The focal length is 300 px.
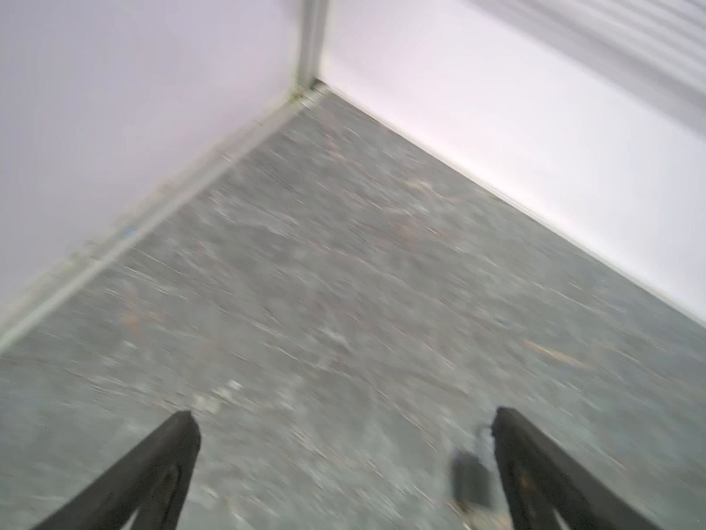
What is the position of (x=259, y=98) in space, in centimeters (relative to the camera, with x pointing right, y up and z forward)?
(-13.2, 21.8, 40.7)

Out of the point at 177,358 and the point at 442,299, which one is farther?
the point at 442,299

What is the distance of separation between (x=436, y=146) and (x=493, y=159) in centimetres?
8.7

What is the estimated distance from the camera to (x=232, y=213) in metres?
0.333

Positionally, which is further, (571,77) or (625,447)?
(571,77)

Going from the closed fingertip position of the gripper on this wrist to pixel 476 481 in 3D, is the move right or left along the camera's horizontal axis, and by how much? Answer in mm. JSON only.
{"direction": "right", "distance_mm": 114}

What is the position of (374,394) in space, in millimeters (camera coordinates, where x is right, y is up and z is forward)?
(20, -114, 283)

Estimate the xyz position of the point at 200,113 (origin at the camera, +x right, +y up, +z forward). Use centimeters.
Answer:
(-17.4, 16.1, 32.7)

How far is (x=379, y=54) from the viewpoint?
445 mm

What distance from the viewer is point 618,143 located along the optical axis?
0.386 metres

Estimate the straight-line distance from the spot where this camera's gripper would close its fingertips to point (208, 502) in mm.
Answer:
196

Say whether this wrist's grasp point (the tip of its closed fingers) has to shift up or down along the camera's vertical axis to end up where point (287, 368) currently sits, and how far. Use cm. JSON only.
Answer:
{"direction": "down", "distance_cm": 3.9}

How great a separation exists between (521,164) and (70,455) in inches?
22.90

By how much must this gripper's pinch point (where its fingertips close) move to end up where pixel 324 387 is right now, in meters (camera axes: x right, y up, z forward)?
(-0.021, -0.055, 0.179)

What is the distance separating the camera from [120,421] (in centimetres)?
22.3

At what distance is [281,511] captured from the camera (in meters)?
0.225

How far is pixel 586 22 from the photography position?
1.089 feet

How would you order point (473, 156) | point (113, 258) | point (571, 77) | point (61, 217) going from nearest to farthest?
point (61, 217)
point (113, 258)
point (571, 77)
point (473, 156)

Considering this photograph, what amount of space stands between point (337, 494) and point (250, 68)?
0.445 metres

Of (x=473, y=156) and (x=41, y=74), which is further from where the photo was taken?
(x=473, y=156)

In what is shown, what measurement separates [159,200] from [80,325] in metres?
0.138

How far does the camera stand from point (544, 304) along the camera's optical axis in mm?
388

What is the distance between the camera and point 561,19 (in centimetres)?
33.9

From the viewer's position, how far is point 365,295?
32.8 cm

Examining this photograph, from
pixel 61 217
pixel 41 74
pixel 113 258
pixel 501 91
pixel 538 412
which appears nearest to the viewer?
pixel 41 74

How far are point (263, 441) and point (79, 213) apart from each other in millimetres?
247

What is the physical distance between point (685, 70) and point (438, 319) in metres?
0.352
